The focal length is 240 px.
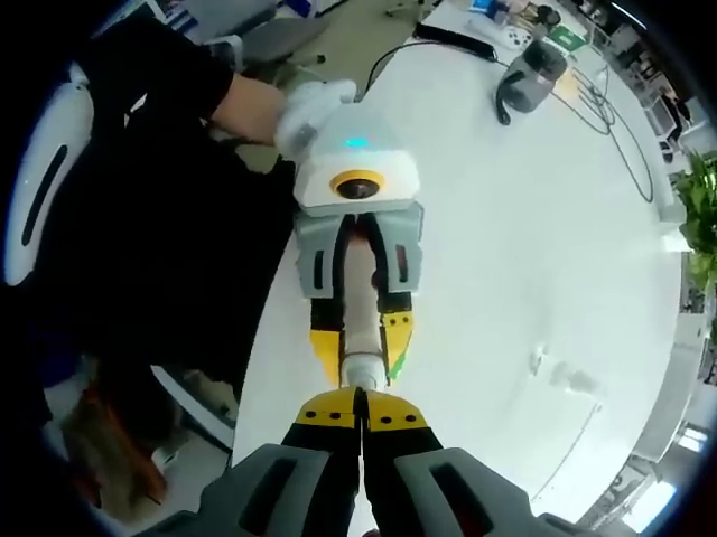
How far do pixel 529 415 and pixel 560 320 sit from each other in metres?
0.143

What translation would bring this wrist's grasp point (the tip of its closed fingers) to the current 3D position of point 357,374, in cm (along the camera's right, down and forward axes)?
(-1.8, 0.6, 1.3)

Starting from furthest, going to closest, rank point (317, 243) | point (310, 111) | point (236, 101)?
point (236, 101) → point (317, 243) → point (310, 111)

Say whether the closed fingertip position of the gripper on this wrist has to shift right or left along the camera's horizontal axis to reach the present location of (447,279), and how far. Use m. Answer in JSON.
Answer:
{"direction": "right", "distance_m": 0.073}

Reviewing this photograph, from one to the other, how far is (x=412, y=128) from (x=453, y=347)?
10.55 inches

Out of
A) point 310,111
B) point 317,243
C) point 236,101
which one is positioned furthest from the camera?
point 236,101

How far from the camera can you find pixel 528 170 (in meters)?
0.255

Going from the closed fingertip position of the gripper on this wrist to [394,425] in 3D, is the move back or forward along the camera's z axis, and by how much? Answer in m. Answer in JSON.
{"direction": "back", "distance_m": 0.053}

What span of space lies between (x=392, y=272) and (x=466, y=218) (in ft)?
0.469

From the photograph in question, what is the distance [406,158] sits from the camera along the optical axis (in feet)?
0.347

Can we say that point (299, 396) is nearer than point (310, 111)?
No

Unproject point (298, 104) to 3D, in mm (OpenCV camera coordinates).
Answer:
(-40, -99, 106)

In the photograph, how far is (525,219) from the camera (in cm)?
25.1

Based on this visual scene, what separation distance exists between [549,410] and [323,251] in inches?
15.18

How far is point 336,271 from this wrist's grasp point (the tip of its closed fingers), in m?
0.078

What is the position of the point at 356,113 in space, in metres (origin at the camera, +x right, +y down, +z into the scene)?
(-0.007, -0.090, 0.108)

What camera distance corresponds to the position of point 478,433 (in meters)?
0.237

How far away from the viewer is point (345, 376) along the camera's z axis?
14.5 cm

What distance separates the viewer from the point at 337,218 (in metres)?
0.165

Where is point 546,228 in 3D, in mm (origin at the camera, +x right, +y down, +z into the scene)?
(239, -64, 252)

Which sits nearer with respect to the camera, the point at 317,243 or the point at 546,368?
the point at 317,243

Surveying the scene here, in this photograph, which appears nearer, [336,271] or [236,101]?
[336,271]

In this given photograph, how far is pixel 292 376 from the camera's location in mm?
237

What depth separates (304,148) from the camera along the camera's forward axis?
0.361 ft

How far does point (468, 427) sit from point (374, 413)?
242 millimetres

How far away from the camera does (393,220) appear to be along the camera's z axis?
166 millimetres

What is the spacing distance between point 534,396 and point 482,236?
0.237m
